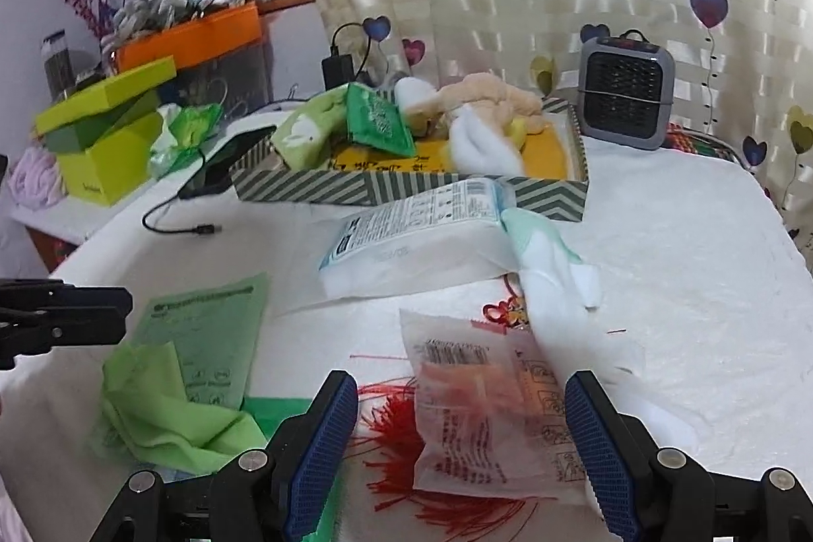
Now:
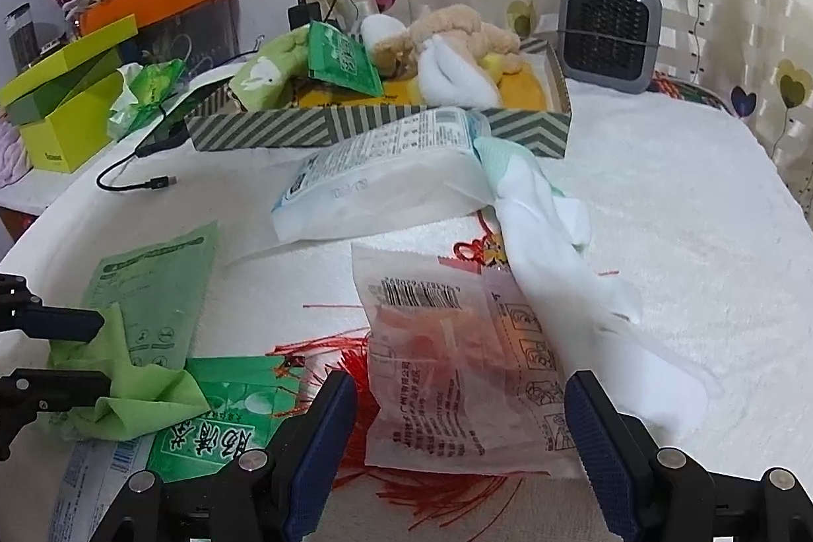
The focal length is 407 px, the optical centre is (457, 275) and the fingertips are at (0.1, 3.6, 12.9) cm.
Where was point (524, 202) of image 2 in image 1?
[544, 272]
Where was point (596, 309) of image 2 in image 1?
[603, 364]
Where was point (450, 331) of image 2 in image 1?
[481, 384]
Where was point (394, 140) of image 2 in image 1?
[430, 210]
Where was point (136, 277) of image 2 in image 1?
[188, 319]
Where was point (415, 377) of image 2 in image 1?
[454, 421]
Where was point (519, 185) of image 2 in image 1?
[540, 256]
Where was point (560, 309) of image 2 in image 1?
[572, 365]
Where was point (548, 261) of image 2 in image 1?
[563, 323]
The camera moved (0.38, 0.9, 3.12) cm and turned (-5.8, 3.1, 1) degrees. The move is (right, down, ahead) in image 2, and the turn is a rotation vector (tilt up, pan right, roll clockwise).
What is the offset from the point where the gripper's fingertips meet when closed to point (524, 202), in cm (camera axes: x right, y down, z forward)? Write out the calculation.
Match in image 1: (544, 272)
Lens distortion: small
With the camera's turn undone = (544, 272) rotated by (5.8, -3.1, -1) degrees = (521, 230)
Parallax in y = 230 - 202 = 28 px
Pixels from centre = 230 - 275 = -45 px
Depth = (focal length * move down - pixels from centre * move ahead) / parallax = (407 * 0.9 - (-45) * 3.12) / 28 = (366.3 - (-140.4)) / 28 = 506.7 / 28 = 18.1 cm
Right of the camera = (x - centre x) * depth / focal length = (524 - 457) * 18.1 / 407 = 3.0 cm
Down from the camera = (y - centre y) * depth / focal length = (202 - 275) * 18.1 / 407 = -3.2 cm
From the fingertips = (right, down, depth) - fingertips = (3.0, -3.2, 18.1) - (0.1, 3.6, 12.9) = (2.9, -6.8, 5.2) cm
If I closed now, would that point be between the fingertips? no
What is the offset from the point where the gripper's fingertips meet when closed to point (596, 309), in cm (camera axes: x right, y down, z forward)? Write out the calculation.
Match in image 1: (603, 364)
Lens distortion: too large to triangulate
Estimated depth ~ 15.6 cm
Right of the camera ~ 5.6 cm
Down from the camera ~ 1.4 cm
From the fingertips = (right, down, depth) - fingertips = (5.6, 1.4, 15.6) - (0.1, 3.6, 12.9) = (5.5, -2.2, 2.7) cm
If I closed now, would that point be between the fingertips? no
